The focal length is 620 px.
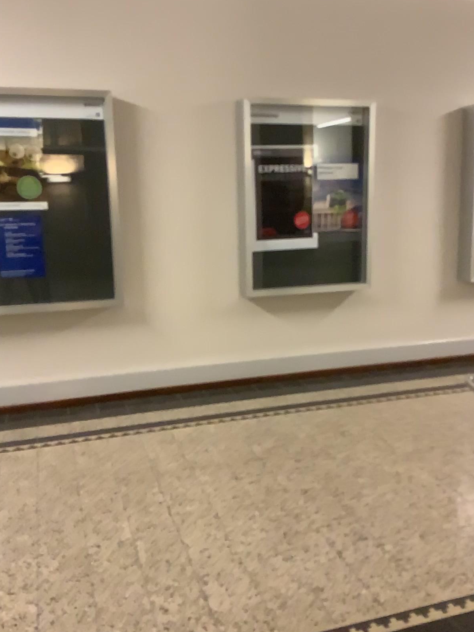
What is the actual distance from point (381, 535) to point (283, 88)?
11.0 ft

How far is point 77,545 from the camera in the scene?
2756 mm

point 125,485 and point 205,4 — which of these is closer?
point 125,485

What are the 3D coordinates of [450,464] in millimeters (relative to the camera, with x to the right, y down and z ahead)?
(1187, 824, 3471)

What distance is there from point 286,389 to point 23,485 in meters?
2.16

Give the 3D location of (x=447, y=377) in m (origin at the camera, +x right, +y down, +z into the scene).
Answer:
(1.67, 0.49, 4.92)

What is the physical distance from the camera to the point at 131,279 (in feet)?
15.2

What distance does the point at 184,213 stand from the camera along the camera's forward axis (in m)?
4.68

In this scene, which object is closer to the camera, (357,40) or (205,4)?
(205,4)

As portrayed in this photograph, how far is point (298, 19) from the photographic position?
4.68 metres

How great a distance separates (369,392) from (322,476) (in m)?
1.46

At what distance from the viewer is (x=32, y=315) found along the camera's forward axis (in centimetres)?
445

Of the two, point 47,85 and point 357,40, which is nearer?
point 47,85

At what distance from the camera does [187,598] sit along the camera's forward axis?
239cm

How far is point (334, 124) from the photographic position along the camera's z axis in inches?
189

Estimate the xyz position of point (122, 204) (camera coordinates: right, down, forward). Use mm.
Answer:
(-835, -809, 4516)

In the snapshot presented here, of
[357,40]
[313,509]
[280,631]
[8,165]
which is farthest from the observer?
[357,40]

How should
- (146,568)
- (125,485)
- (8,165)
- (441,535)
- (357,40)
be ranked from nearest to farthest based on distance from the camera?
(146,568) < (441,535) < (125,485) < (8,165) < (357,40)

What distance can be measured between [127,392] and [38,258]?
47.3 inches

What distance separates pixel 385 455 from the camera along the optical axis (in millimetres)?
3616

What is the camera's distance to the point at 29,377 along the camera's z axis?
175 inches

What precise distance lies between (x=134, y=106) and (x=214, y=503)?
282 cm

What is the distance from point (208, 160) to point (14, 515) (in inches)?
111
